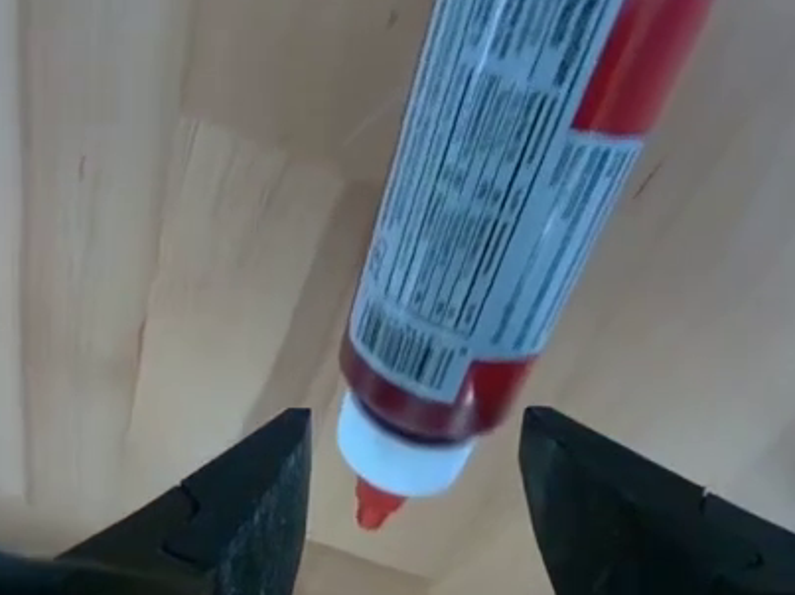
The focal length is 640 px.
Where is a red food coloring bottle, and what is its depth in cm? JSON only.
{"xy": [515, 184], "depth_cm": 8.4}
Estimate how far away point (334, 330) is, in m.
0.14
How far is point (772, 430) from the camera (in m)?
0.14
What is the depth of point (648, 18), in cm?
7.4
